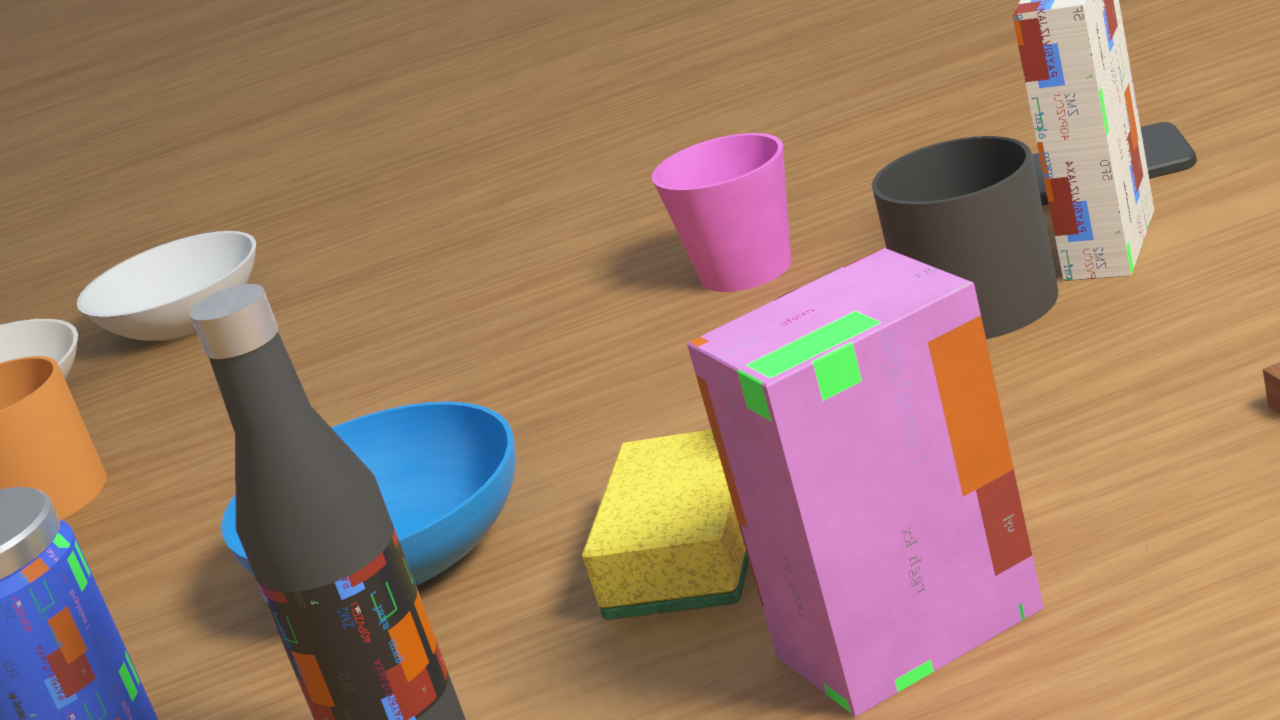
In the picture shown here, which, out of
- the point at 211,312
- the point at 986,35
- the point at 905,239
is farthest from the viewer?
the point at 986,35

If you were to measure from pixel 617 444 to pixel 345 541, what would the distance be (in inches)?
12.54

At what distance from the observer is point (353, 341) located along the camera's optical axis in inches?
52.15

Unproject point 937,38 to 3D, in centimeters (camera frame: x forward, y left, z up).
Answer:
(156.2, -23.4, 25.3)

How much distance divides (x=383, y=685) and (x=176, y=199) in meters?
0.99

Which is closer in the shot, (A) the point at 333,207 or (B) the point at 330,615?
(B) the point at 330,615

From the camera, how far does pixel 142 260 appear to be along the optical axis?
1484 mm

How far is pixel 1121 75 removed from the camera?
1.11m

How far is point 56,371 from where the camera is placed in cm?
119.6

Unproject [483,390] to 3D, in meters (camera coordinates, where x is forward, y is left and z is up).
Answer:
(1.199, 0.095, -0.018)

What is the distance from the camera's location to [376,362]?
128.2cm

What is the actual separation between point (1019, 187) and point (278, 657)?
0.46m

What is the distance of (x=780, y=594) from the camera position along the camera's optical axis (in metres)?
0.83

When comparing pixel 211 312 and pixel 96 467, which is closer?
pixel 211 312

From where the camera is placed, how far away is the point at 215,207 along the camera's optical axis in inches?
65.86

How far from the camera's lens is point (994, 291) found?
107.2 centimetres

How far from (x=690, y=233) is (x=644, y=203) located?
0.20 meters
